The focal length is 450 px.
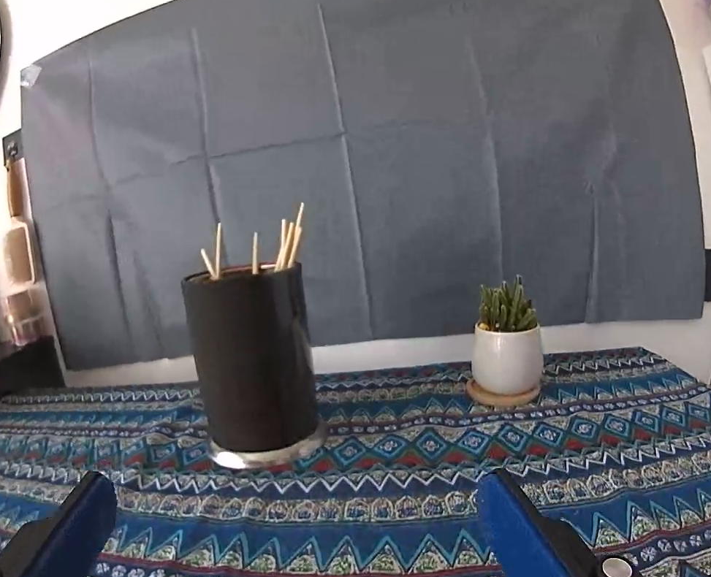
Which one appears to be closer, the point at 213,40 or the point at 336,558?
the point at 336,558

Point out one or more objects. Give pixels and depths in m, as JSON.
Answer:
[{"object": "black cylindrical holder", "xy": [254, 359], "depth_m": 0.347}, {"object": "white pot", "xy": [506, 348], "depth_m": 0.423}, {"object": "patterned tablecloth", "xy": [364, 556], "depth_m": 0.235}]

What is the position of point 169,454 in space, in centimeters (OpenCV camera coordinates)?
(-17.5, 15.6, 37.8)

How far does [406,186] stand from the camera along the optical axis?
0.623 meters

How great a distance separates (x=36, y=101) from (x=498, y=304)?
83.6cm

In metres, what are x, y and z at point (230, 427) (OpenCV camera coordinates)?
(-0.105, 0.118, 0.359)

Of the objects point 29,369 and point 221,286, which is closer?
point 221,286

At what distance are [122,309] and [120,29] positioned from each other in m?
0.500

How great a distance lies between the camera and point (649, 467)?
0.916 ft

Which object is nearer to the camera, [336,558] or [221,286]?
[336,558]

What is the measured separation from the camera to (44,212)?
26.34 inches

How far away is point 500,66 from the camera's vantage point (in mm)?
586

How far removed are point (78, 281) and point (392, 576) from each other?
2.350ft

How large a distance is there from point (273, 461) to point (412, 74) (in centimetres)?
54.0

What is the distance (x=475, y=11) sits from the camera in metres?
0.573

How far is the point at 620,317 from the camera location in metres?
0.631

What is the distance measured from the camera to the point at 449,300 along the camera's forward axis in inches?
25.52

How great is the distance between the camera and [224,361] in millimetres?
349
